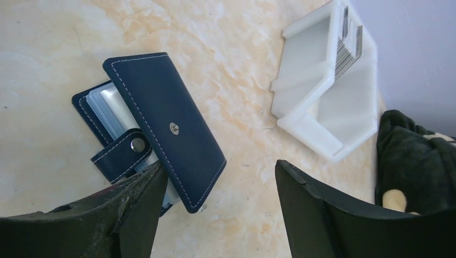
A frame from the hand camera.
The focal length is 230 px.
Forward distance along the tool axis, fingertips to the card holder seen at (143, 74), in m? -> 0.039 m.
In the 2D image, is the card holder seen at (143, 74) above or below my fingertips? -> Above.
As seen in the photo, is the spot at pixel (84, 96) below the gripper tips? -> No.
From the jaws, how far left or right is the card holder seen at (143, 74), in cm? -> 4.9 cm to the left.
